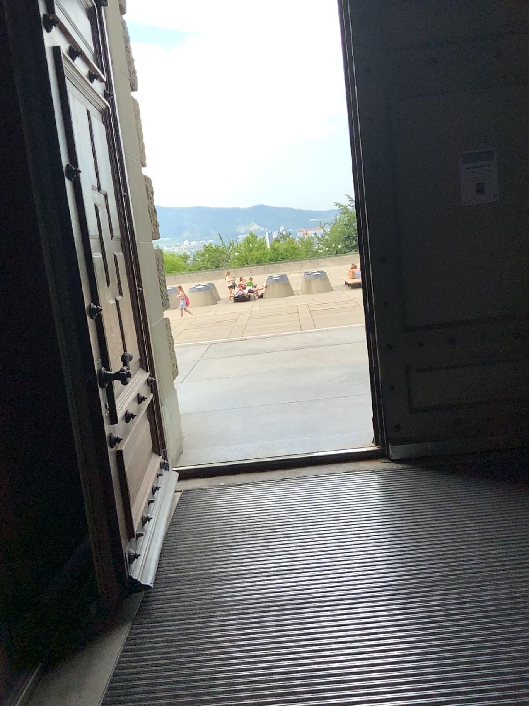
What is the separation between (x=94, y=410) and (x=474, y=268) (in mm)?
2361

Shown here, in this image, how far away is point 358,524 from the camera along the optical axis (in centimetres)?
303

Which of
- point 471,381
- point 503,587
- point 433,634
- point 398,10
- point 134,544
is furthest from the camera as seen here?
point 471,381

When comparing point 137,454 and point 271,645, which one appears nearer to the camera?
point 271,645

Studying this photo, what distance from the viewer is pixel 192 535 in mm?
3110

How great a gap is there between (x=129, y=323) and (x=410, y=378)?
1690 mm

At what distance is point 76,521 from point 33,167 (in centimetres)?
184

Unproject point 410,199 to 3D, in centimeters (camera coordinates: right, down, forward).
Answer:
(84, -89, 355)

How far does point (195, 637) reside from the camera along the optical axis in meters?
2.30

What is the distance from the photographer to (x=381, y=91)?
135 inches

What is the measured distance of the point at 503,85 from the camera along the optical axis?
3.42m

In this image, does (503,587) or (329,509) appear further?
(329,509)

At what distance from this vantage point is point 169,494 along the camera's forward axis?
3601mm

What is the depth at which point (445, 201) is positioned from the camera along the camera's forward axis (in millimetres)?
3546

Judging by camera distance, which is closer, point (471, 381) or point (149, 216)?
point (471, 381)

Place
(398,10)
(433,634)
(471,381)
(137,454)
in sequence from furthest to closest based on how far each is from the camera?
(471,381) → (398,10) → (137,454) → (433,634)

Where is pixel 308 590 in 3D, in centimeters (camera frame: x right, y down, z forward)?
(18, 96, 252)

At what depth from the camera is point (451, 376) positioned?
3.74 m

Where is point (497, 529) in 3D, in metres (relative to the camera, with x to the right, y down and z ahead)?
(1.06, 0.80, 2.82)

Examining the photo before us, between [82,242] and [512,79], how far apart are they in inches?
101

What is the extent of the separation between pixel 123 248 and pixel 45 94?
1.28 metres

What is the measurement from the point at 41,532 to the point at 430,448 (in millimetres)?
2246

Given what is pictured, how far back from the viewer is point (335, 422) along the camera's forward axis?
4.50 meters
